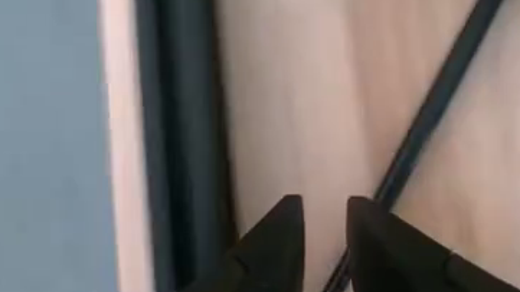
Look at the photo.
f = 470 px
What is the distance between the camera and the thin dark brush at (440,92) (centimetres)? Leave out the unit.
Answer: 12.5
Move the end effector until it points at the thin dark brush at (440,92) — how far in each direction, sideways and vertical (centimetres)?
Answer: right by 3.2 and up by 2.4
